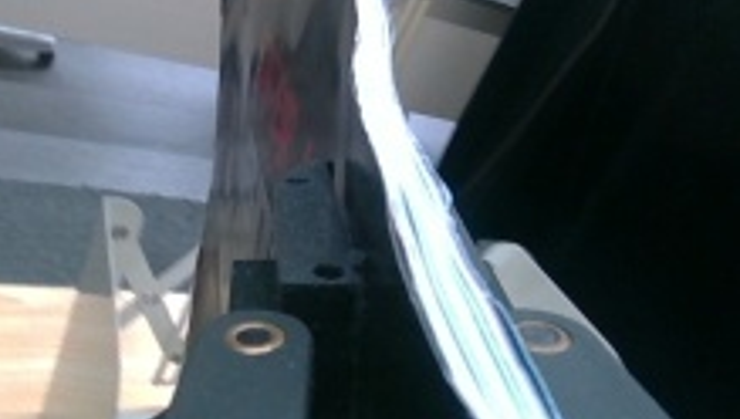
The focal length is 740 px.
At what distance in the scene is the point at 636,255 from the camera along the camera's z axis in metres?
1.681

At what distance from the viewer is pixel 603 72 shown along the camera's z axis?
1.665 m

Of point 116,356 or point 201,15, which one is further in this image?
point 201,15

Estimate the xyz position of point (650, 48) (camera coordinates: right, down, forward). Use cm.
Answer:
(58.8, -34.3, 163.1)

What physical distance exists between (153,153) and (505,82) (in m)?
0.903

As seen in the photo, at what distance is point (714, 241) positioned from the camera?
1518 millimetres

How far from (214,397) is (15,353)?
47.0 cm

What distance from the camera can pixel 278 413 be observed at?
0.203 feet

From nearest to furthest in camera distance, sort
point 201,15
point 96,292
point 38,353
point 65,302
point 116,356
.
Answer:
point 116,356 → point 96,292 → point 38,353 → point 65,302 → point 201,15

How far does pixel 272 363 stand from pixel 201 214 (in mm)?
1756

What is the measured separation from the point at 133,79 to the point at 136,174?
486 mm

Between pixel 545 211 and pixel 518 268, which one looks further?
pixel 545 211

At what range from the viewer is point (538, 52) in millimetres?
1647

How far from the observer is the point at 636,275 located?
1.675 m

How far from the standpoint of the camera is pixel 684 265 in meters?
1.572

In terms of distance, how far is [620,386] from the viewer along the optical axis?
68 mm

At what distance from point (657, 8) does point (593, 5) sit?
0.448 feet

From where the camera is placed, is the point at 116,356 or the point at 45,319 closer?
the point at 116,356

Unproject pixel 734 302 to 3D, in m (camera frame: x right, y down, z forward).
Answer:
(0.668, 0.170, 1.460)

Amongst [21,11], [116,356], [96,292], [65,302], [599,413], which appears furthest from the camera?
[21,11]

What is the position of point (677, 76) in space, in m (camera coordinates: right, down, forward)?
(0.640, -0.283, 1.626)

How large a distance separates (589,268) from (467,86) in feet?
1.903

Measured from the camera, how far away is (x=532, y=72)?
1661mm
